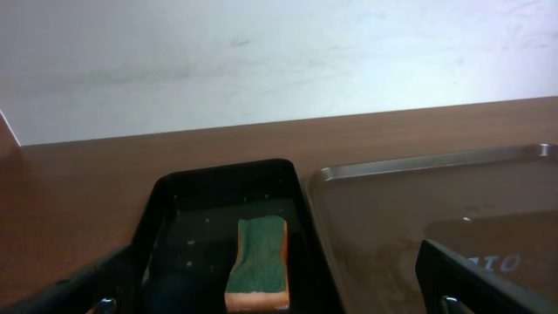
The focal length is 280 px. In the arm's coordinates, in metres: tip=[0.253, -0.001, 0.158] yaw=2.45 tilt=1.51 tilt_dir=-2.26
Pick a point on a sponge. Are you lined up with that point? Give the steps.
Sponge: pixel (256, 291)
Going straight down, the gripper lands: below the picture
Offset right in the picture ~ -0.029 m
Offset up in the picture ~ 0.085 m
Picture right, in the arm's axes = (cos(yaw), sin(yaw)) = (cos(2.45), sin(2.45)) = (-0.770, 0.638)
Picture up, in the arm's axes = (-sin(yaw), cos(yaw)) = (-0.638, -0.770)
Move = offset right * picture right + offset up * picture up = -0.029 * (-0.770, 0.638) + 0.085 * (-0.638, -0.770) = (-0.032, -0.084) m
Target = tip + move = (0.253, -0.001) + (-0.032, -0.084) = (0.221, -0.085) m
Length of the move = sqrt((-0.032)**2 + (-0.084)**2) = 0.090 m
Lined up (within 0.02 m)? 0.090 >= 0.02, so no
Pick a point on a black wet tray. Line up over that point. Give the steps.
Black wet tray: pixel (202, 199)
Going straight down, the gripper lands: below the picture
Offset right in the picture ~ -0.119 m
Offset up in the picture ~ 0.248 m
Picture right, in the arm's axes = (cos(yaw), sin(yaw)) = (cos(2.45), sin(2.45)) = (-0.770, 0.638)
Picture up, in the arm's axes = (-sin(yaw), cos(yaw)) = (-0.638, -0.770)
Move = offset right * picture right + offset up * picture up = -0.119 * (-0.770, 0.638) + 0.248 * (-0.638, -0.770) = (-0.067, -0.267) m
Target = tip + move = (0.253, -0.001) + (-0.067, -0.267) = (0.186, -0.268) m
Length of the move = sqrt((-0.067)**2 + (-0.267)**2) = 0.275 m
Already lined up (within 0.02 m)? 0.275 >= 0.02, so no
